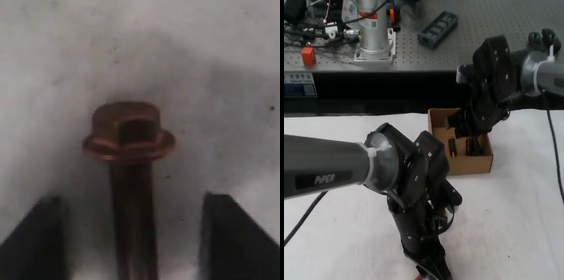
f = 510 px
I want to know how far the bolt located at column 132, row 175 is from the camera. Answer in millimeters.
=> 120 millimeters, roughly.
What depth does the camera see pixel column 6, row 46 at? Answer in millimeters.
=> About 118 millimeters.
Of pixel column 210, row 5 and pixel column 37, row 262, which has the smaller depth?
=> Pixel column 37, row 262, it seems.
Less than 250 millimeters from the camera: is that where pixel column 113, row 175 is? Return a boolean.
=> True
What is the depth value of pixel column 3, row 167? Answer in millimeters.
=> I'd say 125 millimeters.
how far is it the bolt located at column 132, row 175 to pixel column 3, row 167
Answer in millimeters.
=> Around 32 millimeters, point to point.
